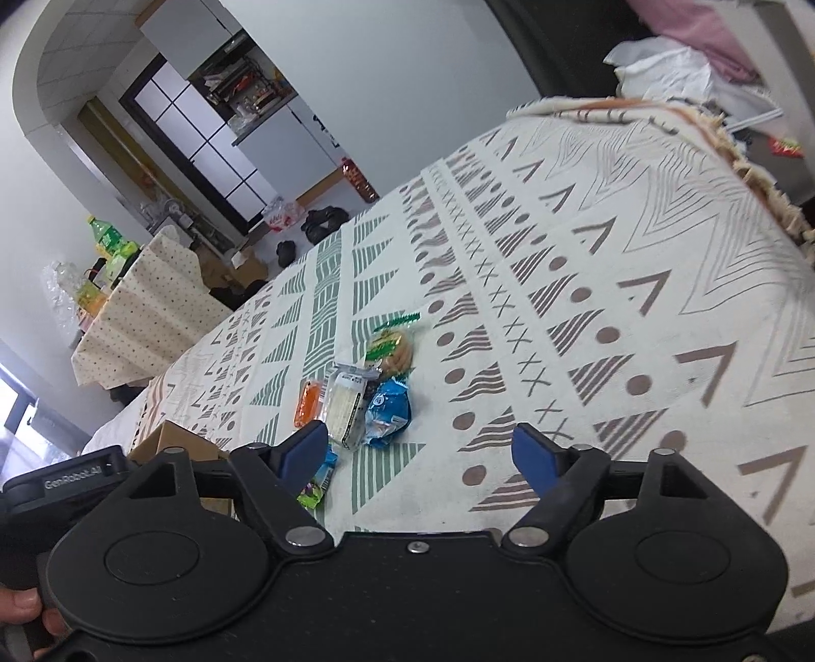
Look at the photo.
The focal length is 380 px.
Input: Estimate depth: the box at 168,435. [cm]
Output: 33.0
Input: Width across the blue packet at 388,410, please. [cm]
Output: 3.4
Input: Tell me the distance between the camera and the blue packet at 388,410. [cm]
Output: 28.8
Input: what length is the blue packet at 388,410
[cm]
Output: 5.7
Input: How far are the box at 168,435 and the blue packet at 388,410 from each other in cm?
Output: 25.0
